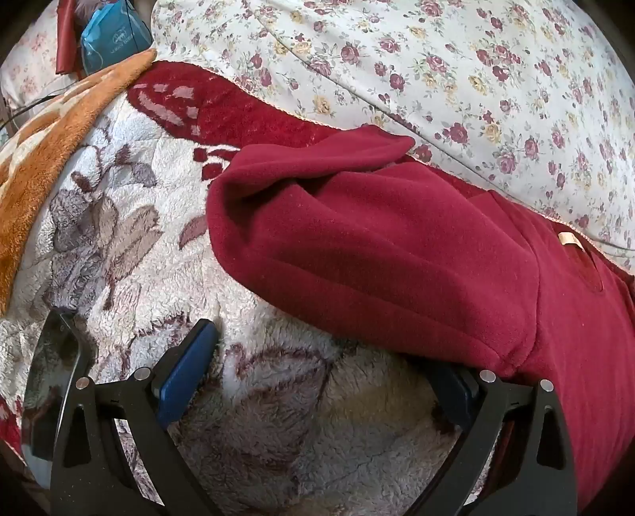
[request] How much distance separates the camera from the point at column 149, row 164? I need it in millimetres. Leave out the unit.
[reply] 178
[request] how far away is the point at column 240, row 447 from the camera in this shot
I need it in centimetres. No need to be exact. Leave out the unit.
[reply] 6
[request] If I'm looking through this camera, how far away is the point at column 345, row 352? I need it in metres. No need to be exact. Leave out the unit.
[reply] 0.10
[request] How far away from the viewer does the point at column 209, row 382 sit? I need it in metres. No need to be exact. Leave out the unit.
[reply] 0.09
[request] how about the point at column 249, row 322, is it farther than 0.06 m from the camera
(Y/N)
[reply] Y.
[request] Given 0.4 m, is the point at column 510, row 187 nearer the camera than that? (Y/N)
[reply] Y.
